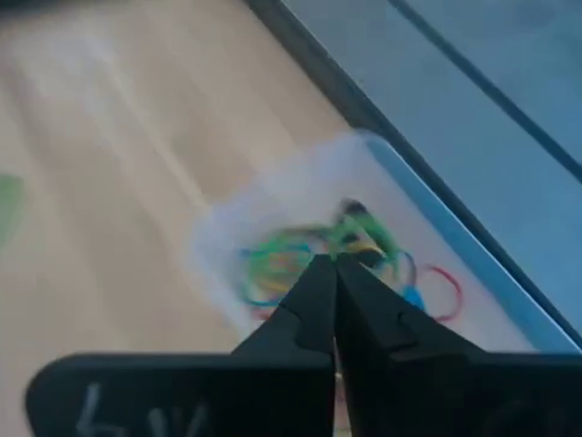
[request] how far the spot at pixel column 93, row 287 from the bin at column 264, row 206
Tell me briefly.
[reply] approx 134 mm
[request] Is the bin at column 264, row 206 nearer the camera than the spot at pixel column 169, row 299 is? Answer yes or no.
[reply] no
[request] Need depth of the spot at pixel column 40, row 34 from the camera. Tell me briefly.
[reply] Depth: 357 mm.
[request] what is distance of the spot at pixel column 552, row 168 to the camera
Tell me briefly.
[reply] Somewhere near 1240 mm.
